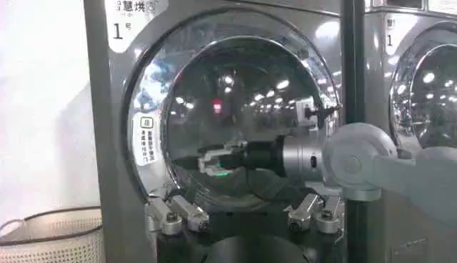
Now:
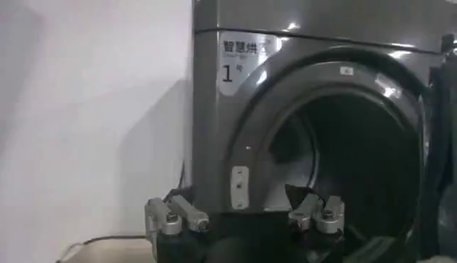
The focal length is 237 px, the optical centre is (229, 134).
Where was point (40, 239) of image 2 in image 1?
out of view
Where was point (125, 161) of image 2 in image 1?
[62, 138]
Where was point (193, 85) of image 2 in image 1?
[87, 44]
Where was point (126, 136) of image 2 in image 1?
[61, 112]
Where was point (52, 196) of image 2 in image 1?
out of view
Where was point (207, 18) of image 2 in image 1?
out of view
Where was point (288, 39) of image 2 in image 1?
out of view
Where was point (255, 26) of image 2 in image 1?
out of view
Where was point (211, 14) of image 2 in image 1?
out of view
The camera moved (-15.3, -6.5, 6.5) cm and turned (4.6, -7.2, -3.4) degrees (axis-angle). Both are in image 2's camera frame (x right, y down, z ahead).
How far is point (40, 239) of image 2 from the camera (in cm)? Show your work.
In image 1: out of view, so can't triangulate
Depth ≈ 109.5 cm
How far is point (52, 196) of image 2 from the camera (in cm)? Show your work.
In image 1: out of view, so can't triangulate
Depth ≈ 111.1 cm
